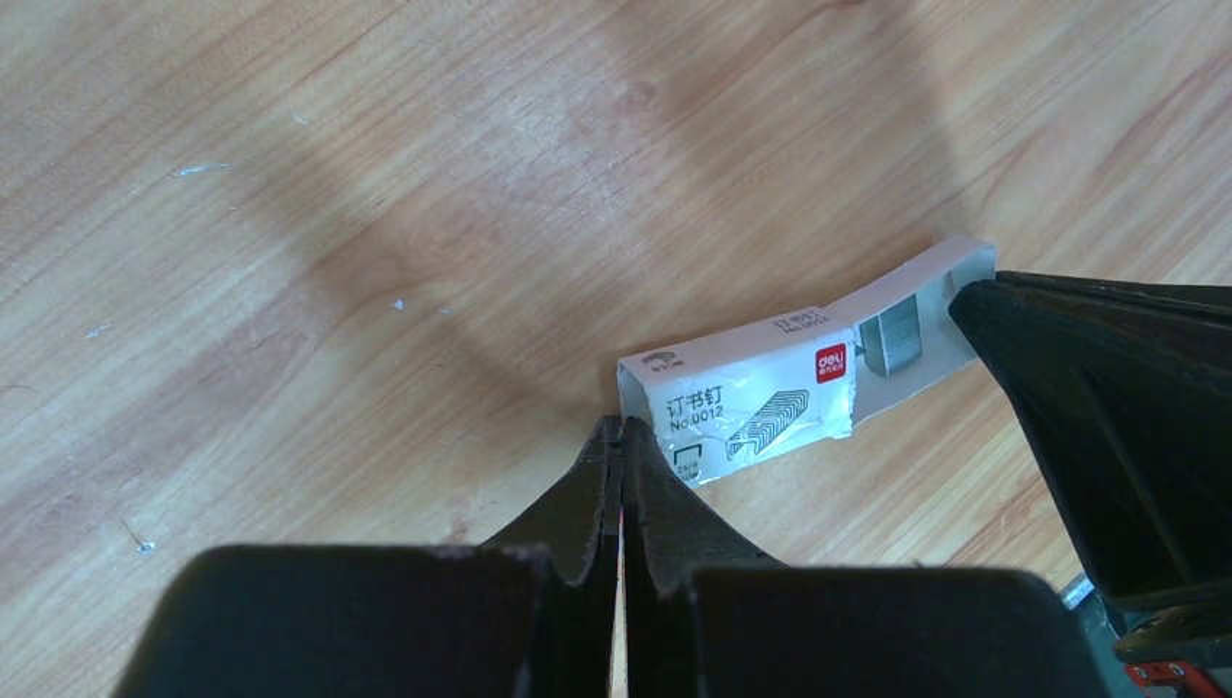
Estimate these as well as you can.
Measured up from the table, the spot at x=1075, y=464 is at 2 inches.
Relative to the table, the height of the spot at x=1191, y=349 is 3 inches.
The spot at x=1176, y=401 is 3 inches above the table.
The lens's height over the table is 5 inches.
